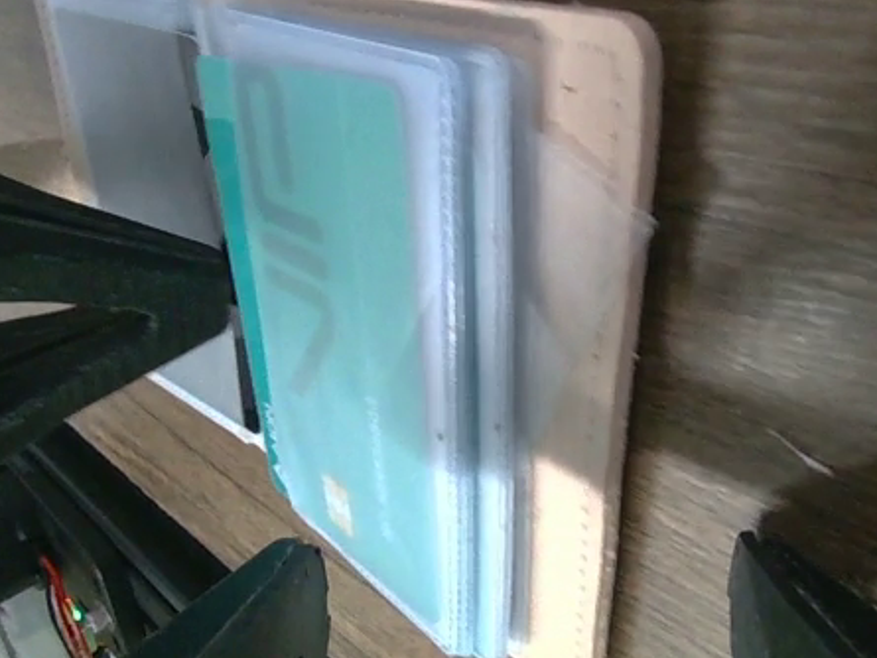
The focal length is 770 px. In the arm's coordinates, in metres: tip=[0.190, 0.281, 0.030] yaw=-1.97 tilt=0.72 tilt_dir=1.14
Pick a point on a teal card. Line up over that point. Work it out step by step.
Teal card: pixel (308, 140)
Spot straight below the gripper: (596, 528)
Error right in the image: about -0.045 m
Error up in the image: about 0.048 m
Image right, in the arm's axes = (cos(yaw), sin(yaw)) = (cos(-1.97), sin(-1.97)) = (-0.389, -0.921)
Image up, in the arm's axes = (-sin(yaw), cos(yaw)) = (0.921, -0.389)
Move = error right * image right + error up * image up = -0.045 * (-0.389, -0.921) + 0.048 * (0.921, -0.389) = (0.062, 0.023) m
Goal = tip + move = (0.190, 0.281) + (0.062, 0.023) = (0.252, 0.304) m
Distance to move = sqrt(0.062^2 + 0.023^2) = 0.066 m
Already lined up (within 0.02 m)? 0.066 >= 0.02, so no
